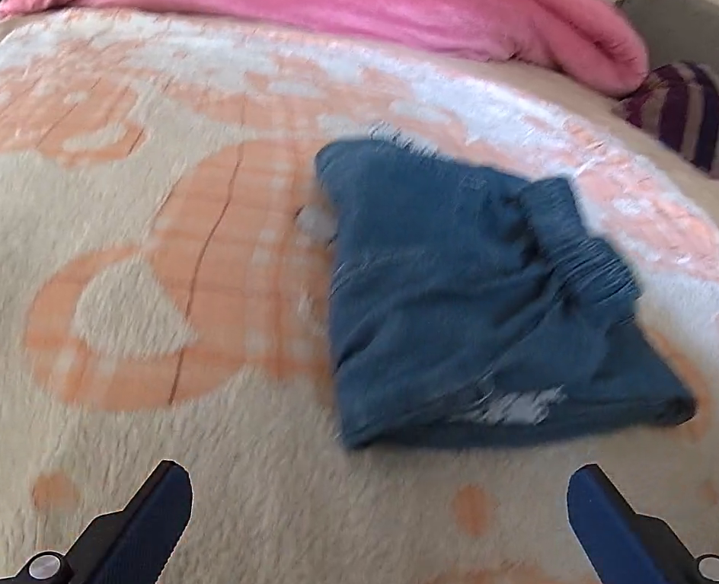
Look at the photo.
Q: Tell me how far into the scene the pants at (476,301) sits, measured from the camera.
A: 162 mm
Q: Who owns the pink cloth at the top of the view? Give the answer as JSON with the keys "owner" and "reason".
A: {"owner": null, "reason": "The photo can't show who owns it."}
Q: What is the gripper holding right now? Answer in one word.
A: Nothing
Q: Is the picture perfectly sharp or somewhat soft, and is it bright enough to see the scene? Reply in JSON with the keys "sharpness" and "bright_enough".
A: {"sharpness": "somewhat soft", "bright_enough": true}
